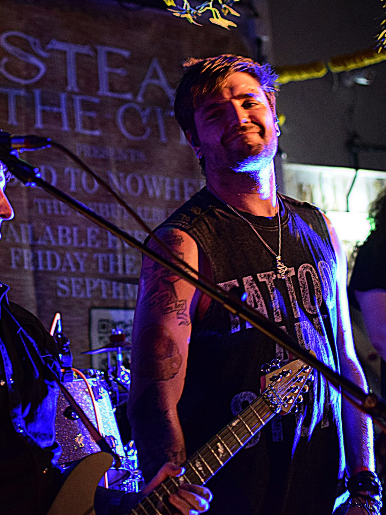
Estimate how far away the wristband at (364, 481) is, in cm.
268.0
